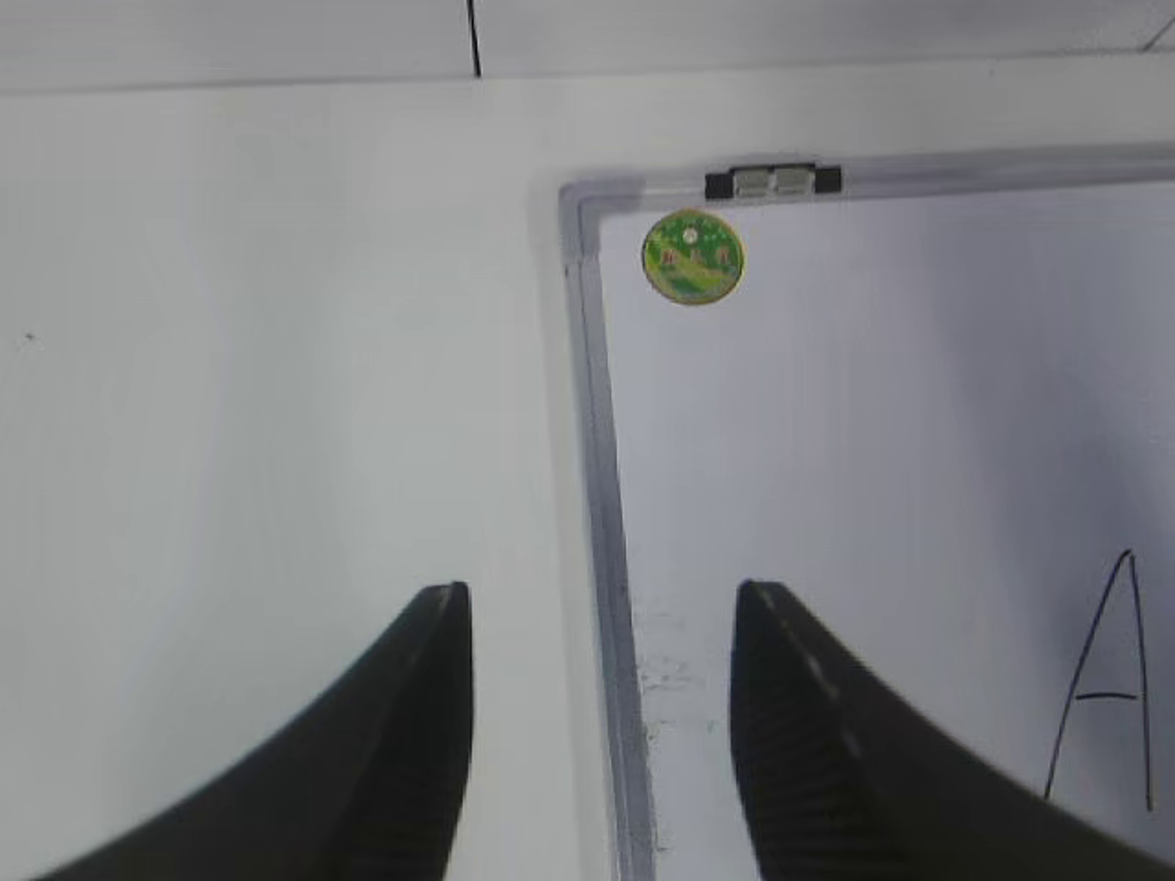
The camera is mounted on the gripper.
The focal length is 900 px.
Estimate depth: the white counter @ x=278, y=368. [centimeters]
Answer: 45.9 cm
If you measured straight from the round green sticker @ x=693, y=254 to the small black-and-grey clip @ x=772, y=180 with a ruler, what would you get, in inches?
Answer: 2.4 in
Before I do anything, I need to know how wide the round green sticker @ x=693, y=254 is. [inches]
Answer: 2.1 in
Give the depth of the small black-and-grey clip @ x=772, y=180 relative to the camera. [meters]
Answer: 0.487 m
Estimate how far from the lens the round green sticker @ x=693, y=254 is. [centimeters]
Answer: 47.7 cm
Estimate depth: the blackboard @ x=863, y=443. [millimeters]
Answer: 456 mm
